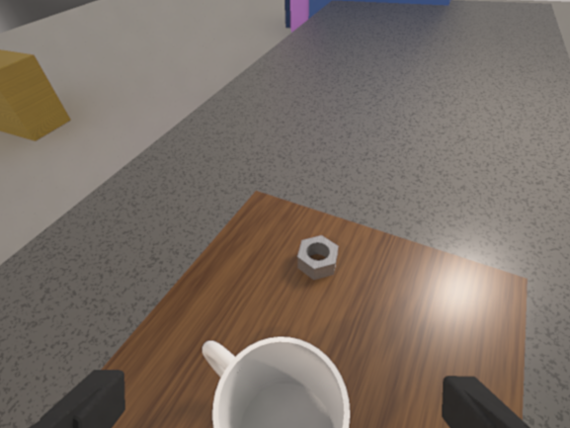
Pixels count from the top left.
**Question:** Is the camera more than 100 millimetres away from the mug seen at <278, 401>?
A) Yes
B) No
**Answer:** A

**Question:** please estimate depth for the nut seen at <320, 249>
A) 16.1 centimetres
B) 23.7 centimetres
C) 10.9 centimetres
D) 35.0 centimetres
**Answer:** D

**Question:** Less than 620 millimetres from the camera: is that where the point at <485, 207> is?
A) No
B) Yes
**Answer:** B

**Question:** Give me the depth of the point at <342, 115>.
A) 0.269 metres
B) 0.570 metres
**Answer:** B

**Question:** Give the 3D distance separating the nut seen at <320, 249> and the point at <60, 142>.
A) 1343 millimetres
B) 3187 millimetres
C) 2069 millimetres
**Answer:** C

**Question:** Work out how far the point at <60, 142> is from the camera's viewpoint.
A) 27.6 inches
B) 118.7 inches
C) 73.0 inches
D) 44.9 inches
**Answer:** C

